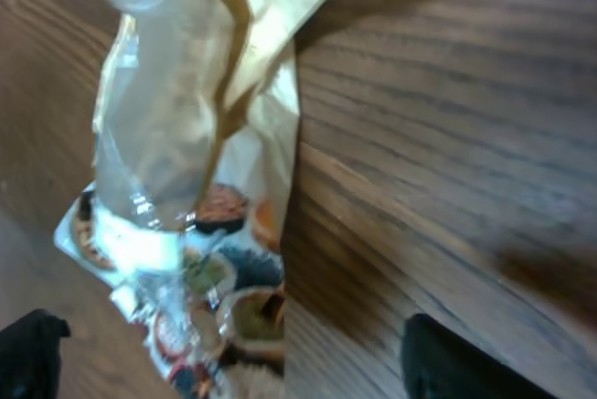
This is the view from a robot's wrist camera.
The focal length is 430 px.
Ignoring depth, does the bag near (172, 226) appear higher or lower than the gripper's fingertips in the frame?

higher

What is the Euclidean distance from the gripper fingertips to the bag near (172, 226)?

3.2 centimetres

